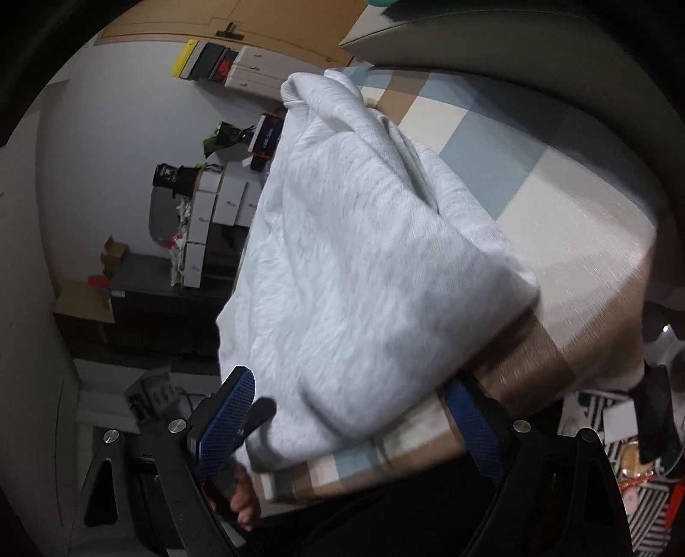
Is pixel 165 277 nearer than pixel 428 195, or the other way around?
pixel 428 195

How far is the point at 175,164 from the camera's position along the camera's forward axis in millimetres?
1417

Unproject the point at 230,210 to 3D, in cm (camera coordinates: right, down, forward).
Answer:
(-72.7, -53.4, 145.3)

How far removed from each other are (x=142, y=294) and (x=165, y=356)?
2.775 ft

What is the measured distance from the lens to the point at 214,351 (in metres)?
2.286

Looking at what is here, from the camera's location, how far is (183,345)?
6.824 ft

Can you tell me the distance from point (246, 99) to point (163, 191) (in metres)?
0.864

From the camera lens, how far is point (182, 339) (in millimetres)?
2017

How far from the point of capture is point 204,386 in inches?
100.58

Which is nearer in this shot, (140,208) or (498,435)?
(498,435)

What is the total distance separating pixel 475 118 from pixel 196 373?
301.4 centimetres

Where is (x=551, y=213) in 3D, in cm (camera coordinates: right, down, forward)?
(6.9, -2.8, 6.7)

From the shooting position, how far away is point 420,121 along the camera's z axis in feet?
0.423

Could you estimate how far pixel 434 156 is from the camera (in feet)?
0.373

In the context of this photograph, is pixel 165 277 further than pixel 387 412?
Yes

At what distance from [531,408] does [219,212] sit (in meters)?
1.707

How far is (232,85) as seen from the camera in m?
0.920
